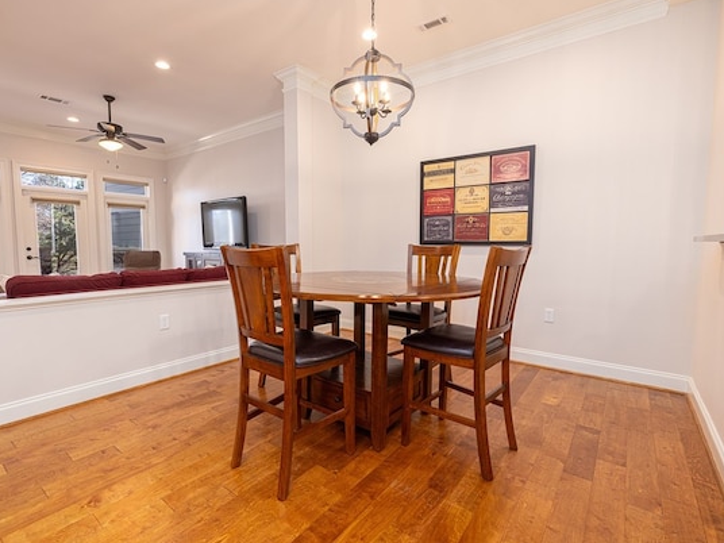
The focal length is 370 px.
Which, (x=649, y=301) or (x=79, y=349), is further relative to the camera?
(x=649, y=301)

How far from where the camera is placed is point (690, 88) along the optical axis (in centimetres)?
254

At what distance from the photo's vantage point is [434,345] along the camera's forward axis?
176 centimetres

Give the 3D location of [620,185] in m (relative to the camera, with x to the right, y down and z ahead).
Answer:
(1.89, -0.63, 2.79)

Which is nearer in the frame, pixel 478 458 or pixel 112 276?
pixel 478 458

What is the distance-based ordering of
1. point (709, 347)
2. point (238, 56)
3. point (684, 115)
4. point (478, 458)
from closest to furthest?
point (478, 458) → point (709, 347) → point (684, 115) → point (238, 56)

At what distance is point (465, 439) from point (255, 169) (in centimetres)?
470

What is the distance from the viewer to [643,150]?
2.70 m

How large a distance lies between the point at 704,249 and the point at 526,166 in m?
1.28

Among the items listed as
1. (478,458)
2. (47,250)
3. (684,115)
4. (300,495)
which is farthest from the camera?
(47,250)

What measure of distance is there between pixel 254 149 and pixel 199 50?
7.21 feet

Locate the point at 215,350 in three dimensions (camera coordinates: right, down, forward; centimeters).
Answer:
(-127, 68, 311)

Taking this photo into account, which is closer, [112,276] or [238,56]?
[112,276]

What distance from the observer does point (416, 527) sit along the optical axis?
4.49ft

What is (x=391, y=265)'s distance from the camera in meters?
3.96

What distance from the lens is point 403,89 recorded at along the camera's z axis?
7.07 ft

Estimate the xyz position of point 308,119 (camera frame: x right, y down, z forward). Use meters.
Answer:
(-0.57, -1.61, 3.84)

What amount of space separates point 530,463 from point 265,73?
3967mm

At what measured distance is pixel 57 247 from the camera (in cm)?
574

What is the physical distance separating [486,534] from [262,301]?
1208 mm

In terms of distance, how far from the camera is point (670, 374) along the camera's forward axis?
2.70 m

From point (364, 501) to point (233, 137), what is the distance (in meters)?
5.54

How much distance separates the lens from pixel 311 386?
2.08m
